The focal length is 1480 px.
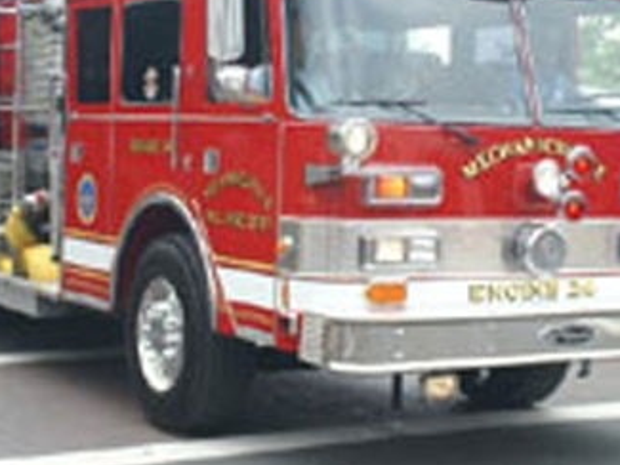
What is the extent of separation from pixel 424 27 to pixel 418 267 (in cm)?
115

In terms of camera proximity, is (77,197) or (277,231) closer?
(277,231)

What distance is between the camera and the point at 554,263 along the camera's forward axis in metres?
7.12

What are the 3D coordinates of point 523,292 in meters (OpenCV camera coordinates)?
(1.02, 0.29, 7.07)

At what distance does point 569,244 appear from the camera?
23.7 feet

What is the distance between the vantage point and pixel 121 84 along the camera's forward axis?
27.7 feet

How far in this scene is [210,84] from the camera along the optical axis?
7509 mm

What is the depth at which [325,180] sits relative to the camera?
21.8 ft

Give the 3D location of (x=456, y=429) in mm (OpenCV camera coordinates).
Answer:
(804, 1079, 8140)

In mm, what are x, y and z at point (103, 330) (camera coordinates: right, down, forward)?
(-1601, 762, 11560)

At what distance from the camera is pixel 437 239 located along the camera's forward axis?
682cm

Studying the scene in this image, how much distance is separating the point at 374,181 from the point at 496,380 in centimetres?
249

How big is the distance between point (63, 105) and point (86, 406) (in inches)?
74.6

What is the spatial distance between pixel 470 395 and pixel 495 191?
2255 mm

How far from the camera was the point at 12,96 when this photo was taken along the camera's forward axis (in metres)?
10.1

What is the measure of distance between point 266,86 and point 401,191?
2.74 feet

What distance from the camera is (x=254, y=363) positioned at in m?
7.65

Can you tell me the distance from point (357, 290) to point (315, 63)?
1064 mm

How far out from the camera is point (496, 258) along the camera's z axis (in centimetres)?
702

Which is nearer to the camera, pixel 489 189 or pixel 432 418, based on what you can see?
pixel 489 189
